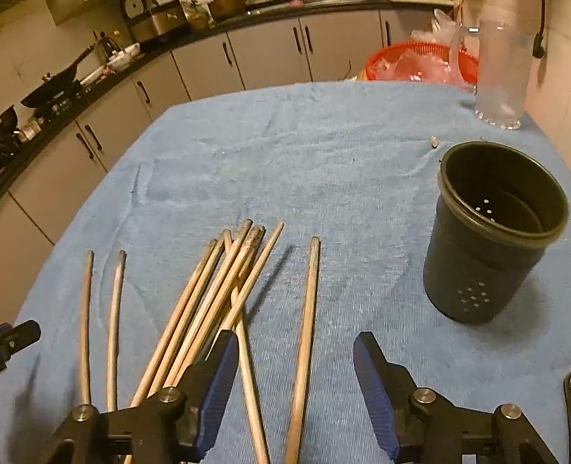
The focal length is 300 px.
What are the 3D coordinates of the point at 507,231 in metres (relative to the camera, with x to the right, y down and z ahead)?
(0.103, -0.003, 0.112)

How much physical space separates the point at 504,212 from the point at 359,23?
1301 millimetres

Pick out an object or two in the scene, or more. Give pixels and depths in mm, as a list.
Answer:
- blue towel (338,148): 341 mm

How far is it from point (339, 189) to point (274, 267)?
0.105 metres

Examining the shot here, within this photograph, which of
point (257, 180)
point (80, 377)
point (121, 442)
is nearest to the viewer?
point (121, 442)

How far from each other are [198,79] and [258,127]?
134.1cm

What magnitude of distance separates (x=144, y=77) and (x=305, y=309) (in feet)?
4.809

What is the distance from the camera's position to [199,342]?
19.9 centimetres

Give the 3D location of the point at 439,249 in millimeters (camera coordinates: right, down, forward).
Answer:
(92, 9, 163)

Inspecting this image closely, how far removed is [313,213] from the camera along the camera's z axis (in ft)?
0.912

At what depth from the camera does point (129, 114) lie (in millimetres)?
1165

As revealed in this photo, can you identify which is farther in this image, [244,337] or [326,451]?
[244,337]

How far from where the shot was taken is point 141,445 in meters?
0.052

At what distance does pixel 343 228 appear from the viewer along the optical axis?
259 millimetres

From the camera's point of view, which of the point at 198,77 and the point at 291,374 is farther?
the point at 198,77

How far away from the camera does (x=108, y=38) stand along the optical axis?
4.333 feet

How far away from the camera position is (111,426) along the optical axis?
0.061 metres

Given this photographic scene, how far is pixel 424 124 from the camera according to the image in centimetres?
34.6
